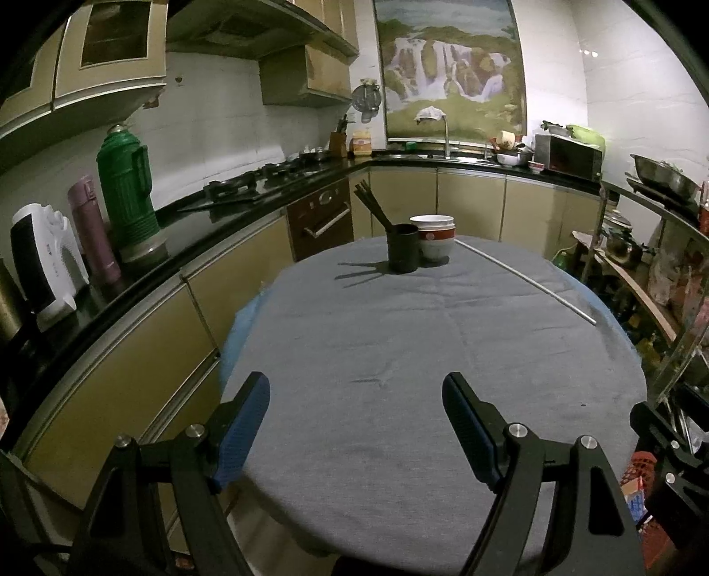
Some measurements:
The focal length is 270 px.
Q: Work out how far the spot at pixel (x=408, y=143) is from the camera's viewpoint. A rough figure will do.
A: 1.9 meters
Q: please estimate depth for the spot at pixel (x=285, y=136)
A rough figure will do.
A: 1.6 meters
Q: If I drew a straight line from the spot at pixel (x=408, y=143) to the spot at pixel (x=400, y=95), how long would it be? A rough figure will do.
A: 0.4 meters
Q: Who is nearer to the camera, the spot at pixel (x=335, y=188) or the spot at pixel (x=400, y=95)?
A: The spot at pixel (x=335, y=188)
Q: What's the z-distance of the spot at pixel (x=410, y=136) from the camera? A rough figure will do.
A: 1.8 meters
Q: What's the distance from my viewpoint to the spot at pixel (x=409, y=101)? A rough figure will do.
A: 1.7 meters
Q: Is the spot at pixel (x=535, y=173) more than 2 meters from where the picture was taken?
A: No
